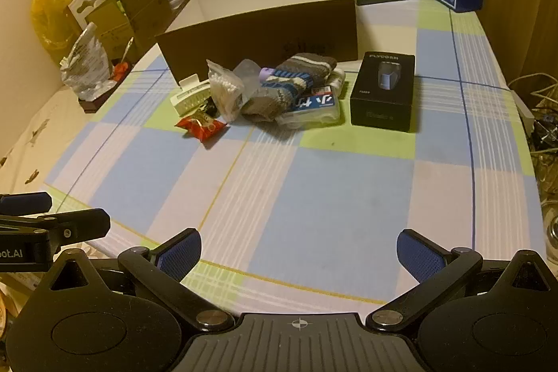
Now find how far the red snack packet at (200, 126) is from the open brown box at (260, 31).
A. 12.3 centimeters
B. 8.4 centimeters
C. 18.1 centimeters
C.
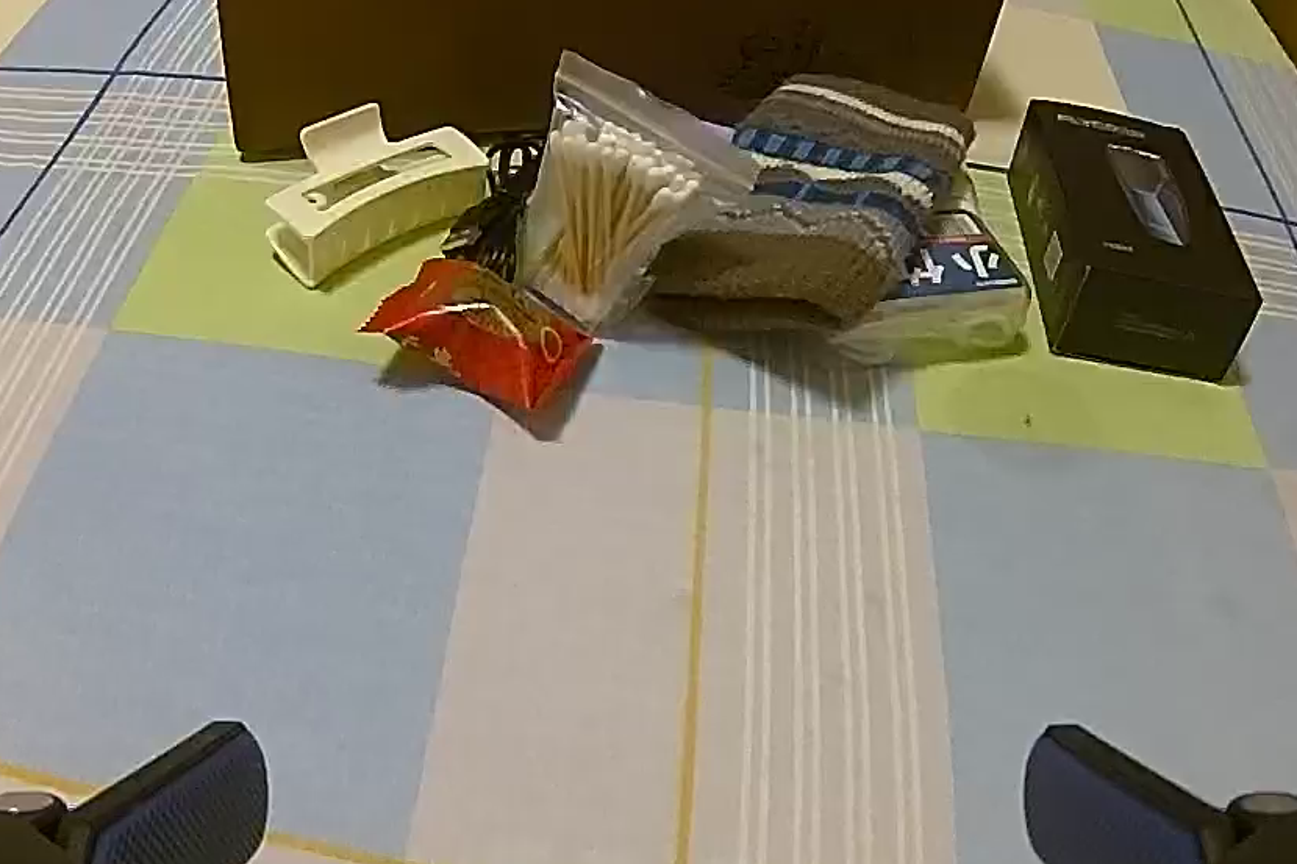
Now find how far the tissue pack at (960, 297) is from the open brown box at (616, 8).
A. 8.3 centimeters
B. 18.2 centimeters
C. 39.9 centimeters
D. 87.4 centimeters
B.
